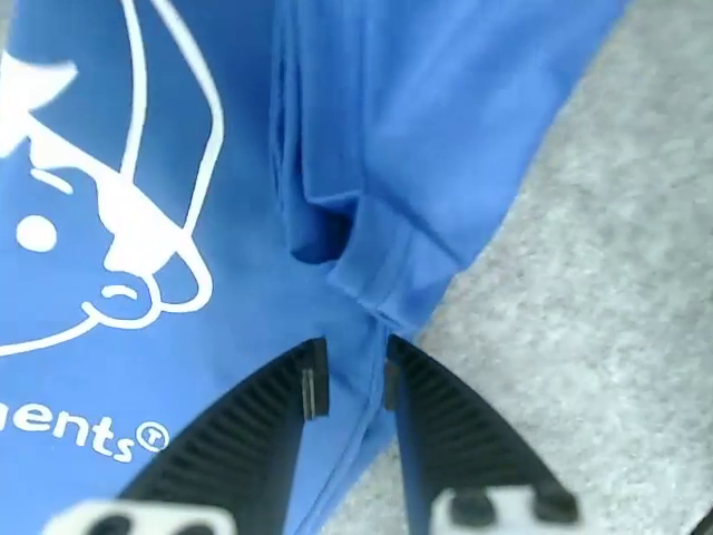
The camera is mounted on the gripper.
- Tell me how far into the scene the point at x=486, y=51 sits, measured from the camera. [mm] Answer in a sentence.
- Along the camera's viewing axis, the point at x=486, y=51 is 127 mm out.
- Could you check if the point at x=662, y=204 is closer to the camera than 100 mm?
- no
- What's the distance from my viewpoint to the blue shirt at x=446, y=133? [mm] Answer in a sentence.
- The distance from the camera to the blue shirt at x=446, y=133 is 135 mm.
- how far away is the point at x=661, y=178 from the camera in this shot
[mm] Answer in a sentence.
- The point at x=661, y=178 is at a depth of 158 mm.
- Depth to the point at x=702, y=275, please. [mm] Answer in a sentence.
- The camera sees the point at x=702, y=275 at a depth of 174 mm.
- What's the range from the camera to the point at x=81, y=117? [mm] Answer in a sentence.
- In this image, the depth of the point at x=81, y=117 is roughly 130 mm.
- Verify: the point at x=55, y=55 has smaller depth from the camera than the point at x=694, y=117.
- yes
